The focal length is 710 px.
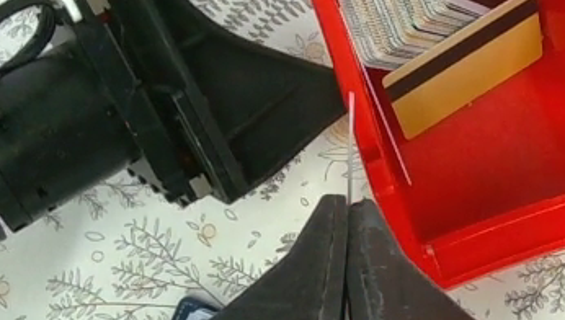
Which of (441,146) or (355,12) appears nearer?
(355,12)

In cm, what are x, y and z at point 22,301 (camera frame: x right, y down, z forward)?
(-13.7, 7.4, 39.3)

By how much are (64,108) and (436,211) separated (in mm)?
185

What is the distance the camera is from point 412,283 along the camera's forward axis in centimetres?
9.6

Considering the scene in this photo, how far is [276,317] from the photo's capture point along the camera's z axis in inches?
3.37

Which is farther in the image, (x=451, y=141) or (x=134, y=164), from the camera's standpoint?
(x=451, y=141)

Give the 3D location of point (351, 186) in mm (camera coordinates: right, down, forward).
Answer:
(37, 14, 367)

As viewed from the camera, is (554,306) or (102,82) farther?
(554,306)

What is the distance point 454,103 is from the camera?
0.354 metres

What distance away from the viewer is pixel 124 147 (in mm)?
281

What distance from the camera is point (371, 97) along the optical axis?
0.315 meters

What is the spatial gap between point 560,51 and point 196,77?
181 mm

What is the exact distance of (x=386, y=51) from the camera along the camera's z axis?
31.3cm

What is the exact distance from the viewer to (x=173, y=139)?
0.906 feet

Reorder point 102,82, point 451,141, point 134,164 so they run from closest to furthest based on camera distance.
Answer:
point 102,82 < point 134,164 < point 451,141

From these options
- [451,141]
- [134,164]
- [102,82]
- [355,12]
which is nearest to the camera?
[102,82]

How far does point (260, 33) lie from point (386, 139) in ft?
0.373

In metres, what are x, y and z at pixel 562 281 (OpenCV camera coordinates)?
(0.135, 0.058, 0.329)

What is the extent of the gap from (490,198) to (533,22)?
9.0 cm

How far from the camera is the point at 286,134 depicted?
0.297 meters

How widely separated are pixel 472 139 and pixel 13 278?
25.6 centimetres

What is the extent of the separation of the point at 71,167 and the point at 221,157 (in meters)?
0.056

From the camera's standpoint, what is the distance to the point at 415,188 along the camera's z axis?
358mm
